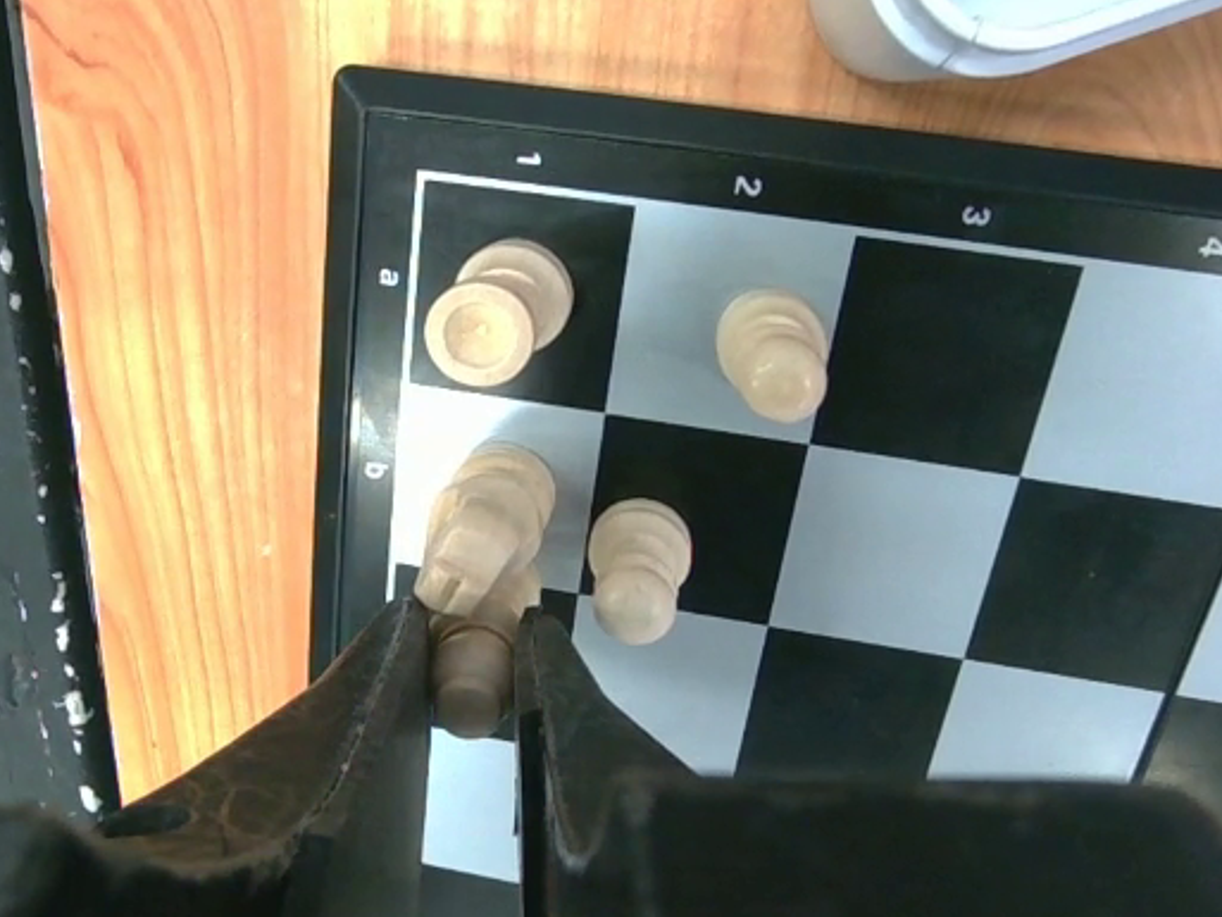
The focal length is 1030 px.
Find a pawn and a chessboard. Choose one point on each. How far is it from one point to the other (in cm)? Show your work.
Pawn: at (639, 541), depth ≈ 15.6 cm
Chessboard: at (1123, 549), depth ≈ 15.4 cm
Offset in the image plane ≈ 7.3 cm
Depth offset = 15.6 − 15.4 = 0.2 cm
Total distance = √(offset in the image plane² + depth offset²) = √(7.3² + 0.2²) = 7.3 cm
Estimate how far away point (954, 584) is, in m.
0.161
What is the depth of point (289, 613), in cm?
20.3
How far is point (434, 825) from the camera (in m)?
0.194
